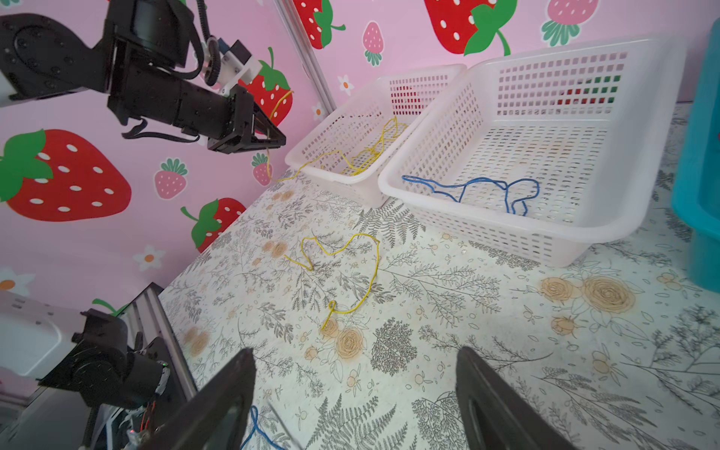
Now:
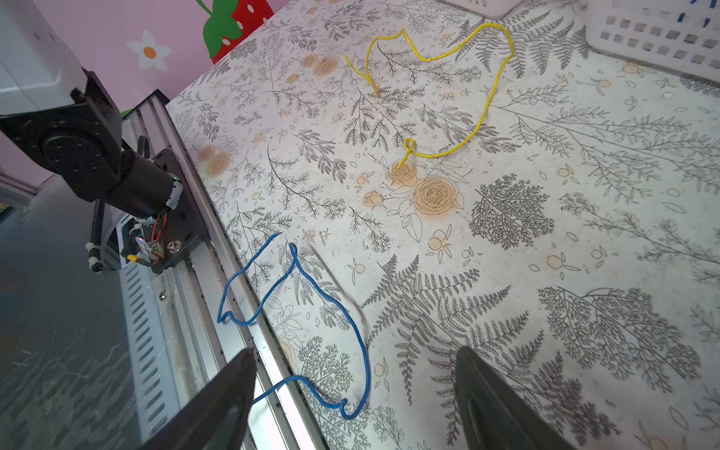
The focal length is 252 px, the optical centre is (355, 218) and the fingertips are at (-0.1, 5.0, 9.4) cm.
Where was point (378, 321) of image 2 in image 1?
out of view
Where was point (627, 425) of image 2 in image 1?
out of view
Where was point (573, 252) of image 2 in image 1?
[428, 369]
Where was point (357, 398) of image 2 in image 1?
out of view
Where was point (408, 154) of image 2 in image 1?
[332, 312]
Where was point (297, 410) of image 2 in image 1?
out of view
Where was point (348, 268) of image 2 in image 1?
[295, 417]
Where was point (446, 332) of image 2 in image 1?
out of view
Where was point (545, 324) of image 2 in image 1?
[416, 430]
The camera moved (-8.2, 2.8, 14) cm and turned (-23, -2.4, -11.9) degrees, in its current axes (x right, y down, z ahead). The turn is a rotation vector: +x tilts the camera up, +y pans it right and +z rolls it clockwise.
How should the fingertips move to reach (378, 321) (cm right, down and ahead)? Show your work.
Same point in image 1: out of view, so can't triangulate
Depth by eye ≈ 19.7 cm
Right of the camera ≈ 1.8 cm
Down from the camera ≈ 7.5 cm
Offset = (right, down, depth) - fingertips = (1.8, 7.5, 19.7) - (-0.1, 5.0, 9.4) = (1.9, 2.5, 10.3) cm
If I closed now, would that point be between the fingertips? no
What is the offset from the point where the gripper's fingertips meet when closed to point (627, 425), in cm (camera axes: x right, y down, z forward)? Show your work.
Same point in image 1: out of view, so can't triangulate
Depth by eye ≈ 13.6 cm
Right of the camera ≈ 14.7 cm
Down from the camera ≈ 10.5 cm
Offset = (right, down, depth) - fingertips = (14.7, 10.5, 13.6) - (-0.1, 5.0, 9.4) = (14.8, 5.5, 4.2) cm
If I closed now, would that point be between the fingertips? no
